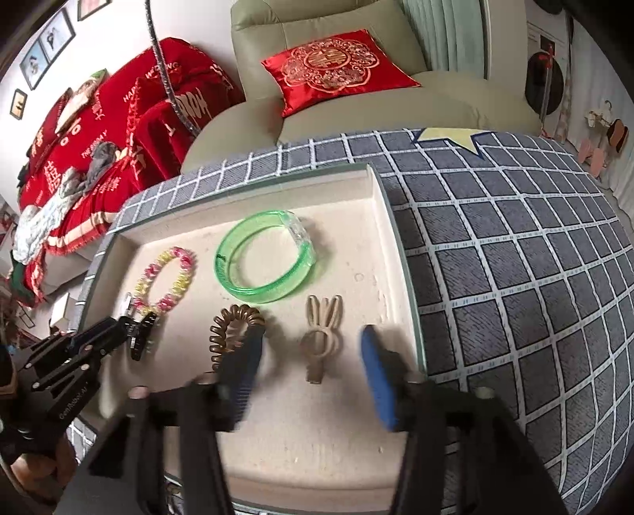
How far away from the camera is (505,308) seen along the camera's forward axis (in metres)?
0.119

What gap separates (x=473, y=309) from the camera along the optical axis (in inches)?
4.98

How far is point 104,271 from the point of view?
0.202m

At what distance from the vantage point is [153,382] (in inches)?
5.72

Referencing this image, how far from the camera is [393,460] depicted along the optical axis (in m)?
0.094

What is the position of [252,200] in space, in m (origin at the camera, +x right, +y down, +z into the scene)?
(-0.048, -0.058, 0.194)

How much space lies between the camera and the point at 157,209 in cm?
28.5

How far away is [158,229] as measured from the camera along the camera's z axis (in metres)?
0.220

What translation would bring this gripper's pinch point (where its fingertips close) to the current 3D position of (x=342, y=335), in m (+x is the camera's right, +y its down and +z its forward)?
(0.018, 0.001, 0.009)

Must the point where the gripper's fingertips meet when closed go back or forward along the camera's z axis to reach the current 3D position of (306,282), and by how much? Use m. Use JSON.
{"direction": "forward", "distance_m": 0.032}

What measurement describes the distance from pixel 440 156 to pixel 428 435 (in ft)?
0.814

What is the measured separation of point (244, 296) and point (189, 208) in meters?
0.110

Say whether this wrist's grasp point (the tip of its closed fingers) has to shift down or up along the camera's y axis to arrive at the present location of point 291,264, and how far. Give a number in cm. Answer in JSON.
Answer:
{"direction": "up", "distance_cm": 4.1}

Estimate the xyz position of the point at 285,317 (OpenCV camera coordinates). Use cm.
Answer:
(-1.6, 3.0, 15.2)

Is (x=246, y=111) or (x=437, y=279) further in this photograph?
(x=246, y=111)

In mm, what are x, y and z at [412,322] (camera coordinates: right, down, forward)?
(47, 24, 103)

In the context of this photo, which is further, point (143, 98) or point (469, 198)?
point (143, 98)

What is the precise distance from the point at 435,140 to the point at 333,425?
0.944 ft

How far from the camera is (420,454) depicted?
0.044 m

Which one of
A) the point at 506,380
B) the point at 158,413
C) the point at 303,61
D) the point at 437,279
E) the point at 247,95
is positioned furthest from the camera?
the point at 247,95

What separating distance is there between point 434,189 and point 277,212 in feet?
0.442

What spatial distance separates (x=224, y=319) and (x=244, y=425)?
0.223 feet

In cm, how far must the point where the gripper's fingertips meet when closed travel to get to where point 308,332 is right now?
1.4

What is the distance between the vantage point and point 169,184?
30.6 centimetres

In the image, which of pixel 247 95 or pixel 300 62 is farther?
pixel 247 95

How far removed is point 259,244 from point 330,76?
0.640 meters

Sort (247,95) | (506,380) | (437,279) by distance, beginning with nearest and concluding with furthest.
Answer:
(506,380) → (437,279) → (247,95)
